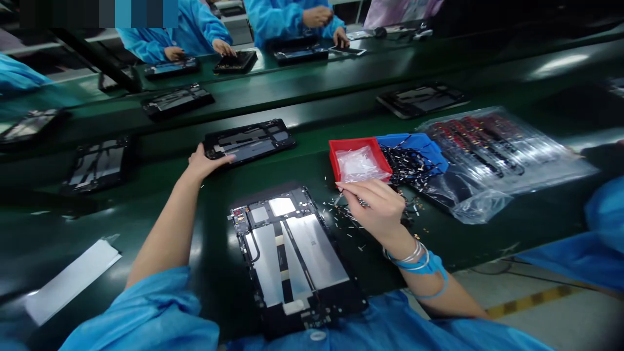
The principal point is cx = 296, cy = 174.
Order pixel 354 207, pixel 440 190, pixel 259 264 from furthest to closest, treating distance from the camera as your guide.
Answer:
pixel 440 190, pixel 259 264, pixel 354 207

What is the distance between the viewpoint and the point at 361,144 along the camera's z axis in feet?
1.226

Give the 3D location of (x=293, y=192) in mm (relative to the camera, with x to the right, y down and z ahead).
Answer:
(-6, 47, 290)

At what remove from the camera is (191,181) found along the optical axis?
0.293 metres

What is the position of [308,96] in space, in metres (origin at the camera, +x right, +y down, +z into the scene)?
(0.044, -0.392, 0.575)

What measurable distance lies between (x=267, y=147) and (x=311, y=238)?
0.305m

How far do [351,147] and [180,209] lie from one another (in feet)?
1.288

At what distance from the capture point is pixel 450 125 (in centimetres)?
38.3

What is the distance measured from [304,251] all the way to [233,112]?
620 millimetres

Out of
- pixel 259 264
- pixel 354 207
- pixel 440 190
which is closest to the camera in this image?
pixel 354 207

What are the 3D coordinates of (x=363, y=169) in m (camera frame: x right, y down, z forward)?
(0.147, -0.015, 0.335)

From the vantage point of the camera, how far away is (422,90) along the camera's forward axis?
19.67 inches

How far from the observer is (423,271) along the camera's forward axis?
207 millimetres

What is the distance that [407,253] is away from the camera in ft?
0.702

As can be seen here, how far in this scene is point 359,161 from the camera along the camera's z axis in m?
0.349

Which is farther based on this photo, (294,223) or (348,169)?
(348,169)

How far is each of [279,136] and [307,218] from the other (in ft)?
1.013

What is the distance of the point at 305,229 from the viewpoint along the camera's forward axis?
0.854ft

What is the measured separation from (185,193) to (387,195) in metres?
0.329

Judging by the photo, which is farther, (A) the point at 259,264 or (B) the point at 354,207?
(A) the point at 259,264

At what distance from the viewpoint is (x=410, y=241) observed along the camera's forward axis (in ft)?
0.696

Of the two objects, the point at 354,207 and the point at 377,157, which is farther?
the point at 377,157

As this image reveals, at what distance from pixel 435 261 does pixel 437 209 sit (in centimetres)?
17.0
